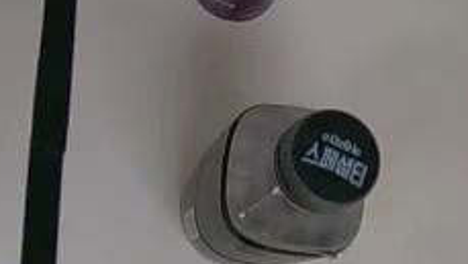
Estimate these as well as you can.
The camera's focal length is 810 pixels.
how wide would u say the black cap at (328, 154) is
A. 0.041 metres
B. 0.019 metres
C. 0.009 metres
A
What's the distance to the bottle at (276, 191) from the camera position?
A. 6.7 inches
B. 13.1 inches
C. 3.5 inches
B
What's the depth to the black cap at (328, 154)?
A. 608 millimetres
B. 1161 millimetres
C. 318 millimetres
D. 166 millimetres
C
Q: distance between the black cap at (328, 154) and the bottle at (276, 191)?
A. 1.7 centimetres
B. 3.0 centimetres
B
